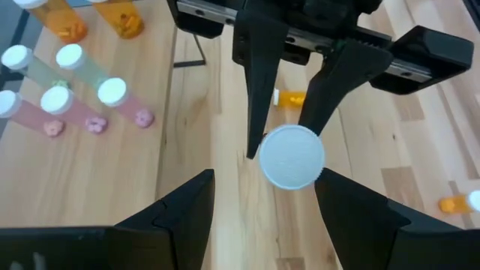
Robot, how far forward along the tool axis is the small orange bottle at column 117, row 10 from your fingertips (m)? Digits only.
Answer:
0.218
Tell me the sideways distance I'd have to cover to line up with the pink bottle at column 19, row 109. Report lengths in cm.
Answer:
left 22.1
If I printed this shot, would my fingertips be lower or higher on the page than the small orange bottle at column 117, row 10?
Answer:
Lower.
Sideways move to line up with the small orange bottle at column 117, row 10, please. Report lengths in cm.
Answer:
left 15.7
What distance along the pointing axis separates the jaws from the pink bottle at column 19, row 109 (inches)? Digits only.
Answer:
4.9
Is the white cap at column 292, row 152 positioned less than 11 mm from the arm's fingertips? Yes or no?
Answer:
No.
